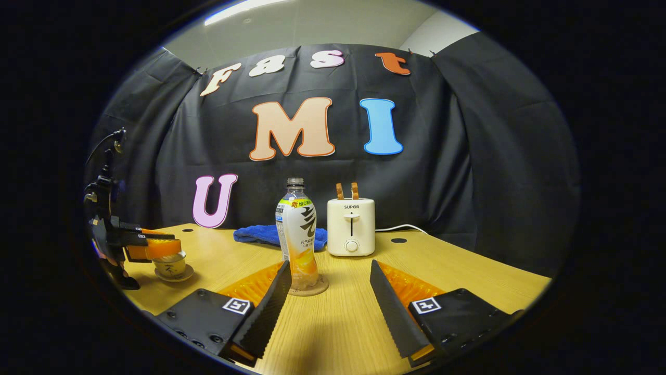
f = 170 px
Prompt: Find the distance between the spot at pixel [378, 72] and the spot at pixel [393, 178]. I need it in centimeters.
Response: roughly 62.7 centimeters

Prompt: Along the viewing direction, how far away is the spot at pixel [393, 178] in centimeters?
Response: It's about 61.6 centimeters away.

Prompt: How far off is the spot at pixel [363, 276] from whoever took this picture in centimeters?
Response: That's 28.5 centimeters.

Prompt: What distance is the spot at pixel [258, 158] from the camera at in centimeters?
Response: I'd estimate 63.8 centimeters.

